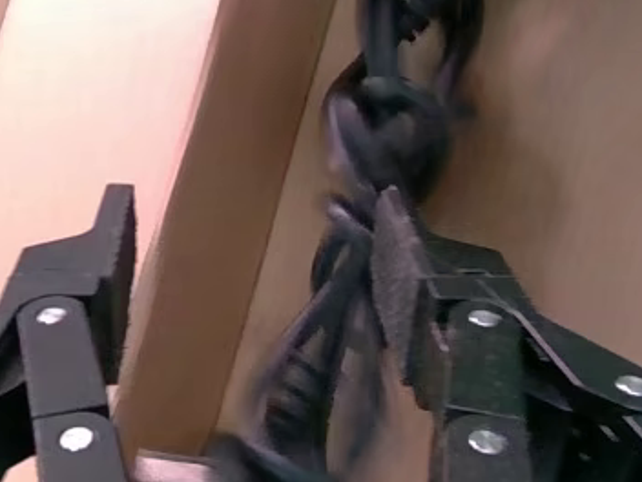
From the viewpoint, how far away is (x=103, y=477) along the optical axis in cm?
8.7

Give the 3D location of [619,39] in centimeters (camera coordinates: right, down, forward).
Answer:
(7.9, -5.4, 22.2)

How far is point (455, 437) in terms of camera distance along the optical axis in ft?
0.33

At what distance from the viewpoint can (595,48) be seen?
0.23 m

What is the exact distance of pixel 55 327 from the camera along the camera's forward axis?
0.11m

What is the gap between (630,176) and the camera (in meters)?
0.22

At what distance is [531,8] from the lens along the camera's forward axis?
0.23 m

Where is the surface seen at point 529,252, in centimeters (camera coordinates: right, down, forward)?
(5.6, 0.3, 22.6)

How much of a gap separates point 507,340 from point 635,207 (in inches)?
4.45

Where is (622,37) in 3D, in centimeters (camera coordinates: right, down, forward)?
(8.0, -5.5, 22.2)

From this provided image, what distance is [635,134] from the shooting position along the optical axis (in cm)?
21.8

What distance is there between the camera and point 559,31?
0.751ft

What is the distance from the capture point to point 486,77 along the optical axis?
0.24 meters
